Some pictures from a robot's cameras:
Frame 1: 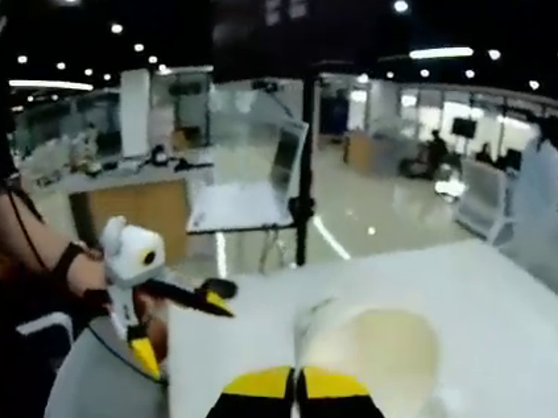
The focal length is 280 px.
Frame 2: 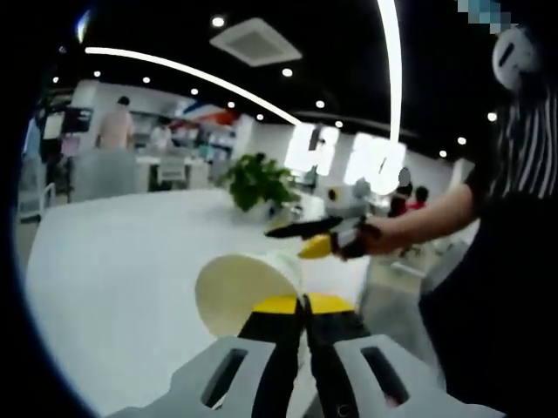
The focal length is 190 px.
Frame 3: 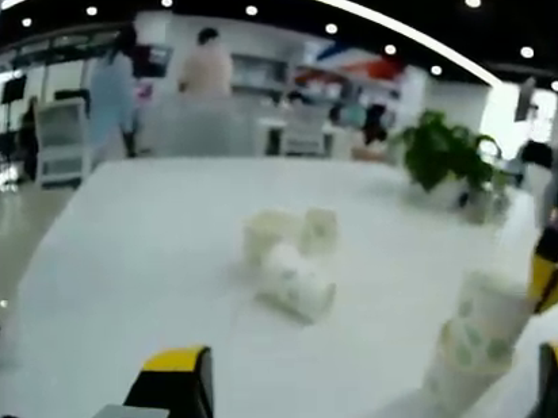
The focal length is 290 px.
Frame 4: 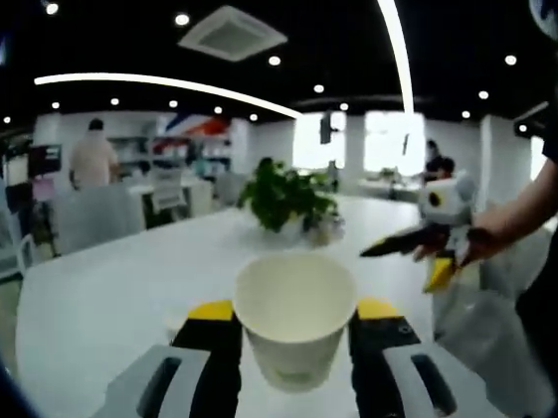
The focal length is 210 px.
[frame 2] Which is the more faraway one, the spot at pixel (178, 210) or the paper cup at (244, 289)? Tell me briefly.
The spot at pixel (178, 210) is the more distant one.
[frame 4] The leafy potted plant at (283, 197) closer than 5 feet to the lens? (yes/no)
yes
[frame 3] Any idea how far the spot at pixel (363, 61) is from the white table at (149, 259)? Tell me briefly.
approx 20.2 feet
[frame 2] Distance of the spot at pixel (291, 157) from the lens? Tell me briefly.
Depth: 18.8 feet.
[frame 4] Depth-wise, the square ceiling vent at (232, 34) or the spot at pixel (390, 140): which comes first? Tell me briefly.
That's the square ceiling vent at (232, 34).
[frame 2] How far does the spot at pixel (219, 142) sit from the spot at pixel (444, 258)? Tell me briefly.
approx 19.4 feet
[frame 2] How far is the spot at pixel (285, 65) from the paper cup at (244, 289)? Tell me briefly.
Close to 12.8 feet.
